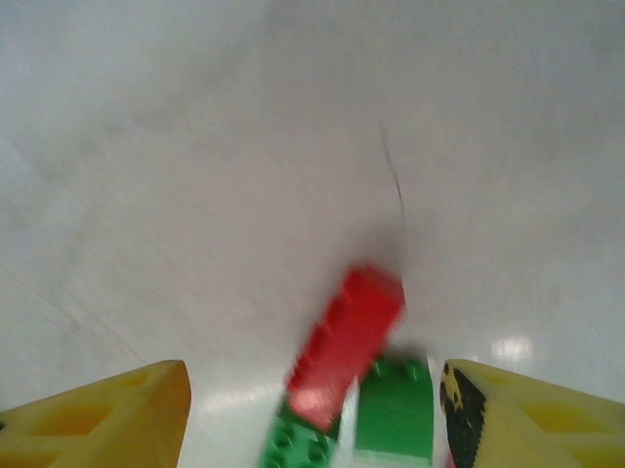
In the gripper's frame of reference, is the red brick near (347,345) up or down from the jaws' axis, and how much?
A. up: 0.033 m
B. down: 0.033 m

B

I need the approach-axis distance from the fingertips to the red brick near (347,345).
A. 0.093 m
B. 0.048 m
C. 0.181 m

B

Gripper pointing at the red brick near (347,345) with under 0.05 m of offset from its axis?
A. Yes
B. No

A

